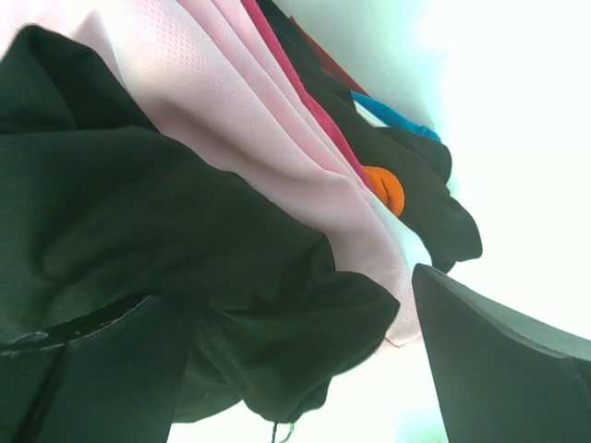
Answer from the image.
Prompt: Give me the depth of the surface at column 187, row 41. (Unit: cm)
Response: About 11.2 cm from the camera.

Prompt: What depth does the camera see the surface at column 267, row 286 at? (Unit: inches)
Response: It's roughly 5.2 in from the lens.

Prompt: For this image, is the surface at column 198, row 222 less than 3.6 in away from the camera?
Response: No.

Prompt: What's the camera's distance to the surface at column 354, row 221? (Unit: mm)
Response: 145 mm from the camera.

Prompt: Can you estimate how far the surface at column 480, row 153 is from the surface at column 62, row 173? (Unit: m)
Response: About 0.237 m, straight-line.

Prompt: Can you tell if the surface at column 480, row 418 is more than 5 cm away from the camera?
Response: Yes.

